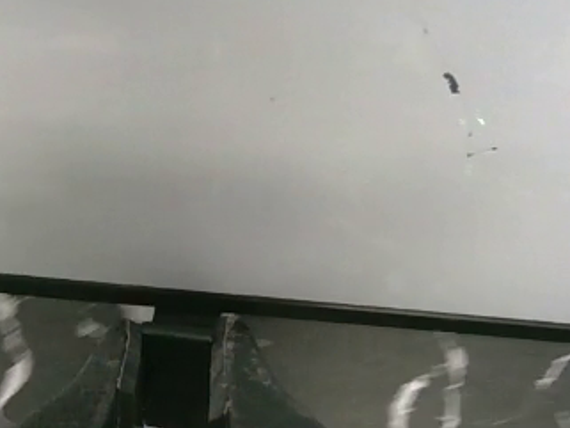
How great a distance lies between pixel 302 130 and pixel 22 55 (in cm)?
3.9

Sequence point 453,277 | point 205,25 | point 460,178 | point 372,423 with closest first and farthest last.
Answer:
point 205,25, point 460,178, point 453,277, point 372,423

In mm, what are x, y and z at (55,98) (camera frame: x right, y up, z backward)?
(-32, 16, -105)

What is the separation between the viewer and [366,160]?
0.376ft

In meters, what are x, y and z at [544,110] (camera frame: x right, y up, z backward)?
(0.035, 0.014, -0.107)

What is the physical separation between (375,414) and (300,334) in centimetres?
2.5

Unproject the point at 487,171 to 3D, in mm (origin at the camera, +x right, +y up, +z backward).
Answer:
(30, 6, -117)

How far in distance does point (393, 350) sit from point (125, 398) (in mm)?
86

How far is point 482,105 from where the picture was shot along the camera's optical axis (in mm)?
106

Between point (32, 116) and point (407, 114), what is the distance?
52 mm

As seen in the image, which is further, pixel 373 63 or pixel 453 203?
pixel 453 203

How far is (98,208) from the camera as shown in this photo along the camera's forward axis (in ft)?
0.404

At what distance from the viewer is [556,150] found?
0.113 m

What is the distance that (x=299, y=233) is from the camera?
0.128m

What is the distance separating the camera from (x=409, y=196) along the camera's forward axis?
0.396 ft

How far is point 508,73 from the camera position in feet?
0.335

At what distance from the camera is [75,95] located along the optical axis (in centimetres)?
10.4

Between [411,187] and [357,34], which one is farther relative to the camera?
[411,187]

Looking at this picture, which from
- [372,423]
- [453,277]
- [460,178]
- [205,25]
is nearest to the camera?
[205,25]

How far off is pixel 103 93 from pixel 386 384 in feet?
0.327

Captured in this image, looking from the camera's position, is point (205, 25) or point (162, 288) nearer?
point (205, 25)

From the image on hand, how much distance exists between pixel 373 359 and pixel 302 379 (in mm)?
16

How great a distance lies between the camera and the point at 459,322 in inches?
5.96
